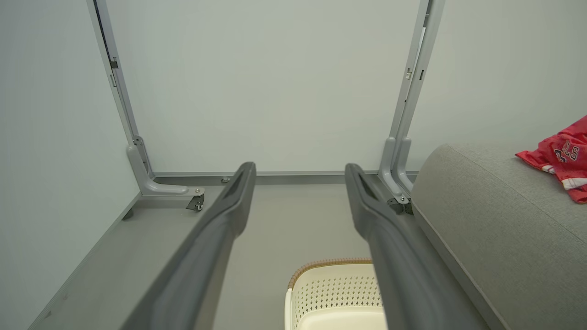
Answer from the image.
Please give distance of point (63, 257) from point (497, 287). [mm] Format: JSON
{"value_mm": 916}
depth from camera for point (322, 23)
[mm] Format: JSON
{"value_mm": 692}
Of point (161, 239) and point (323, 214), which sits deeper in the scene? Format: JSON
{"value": "point (323, 214)"}
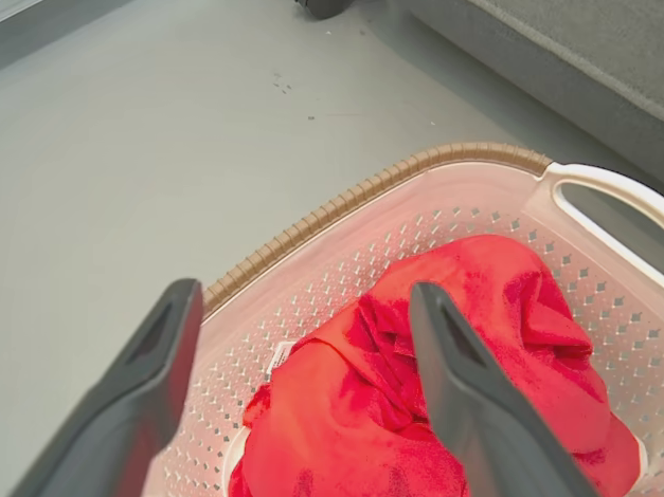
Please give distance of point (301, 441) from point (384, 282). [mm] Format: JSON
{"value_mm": 106}
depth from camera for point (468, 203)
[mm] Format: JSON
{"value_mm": 336}
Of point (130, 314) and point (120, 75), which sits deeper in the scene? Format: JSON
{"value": "point (120, 75)"}
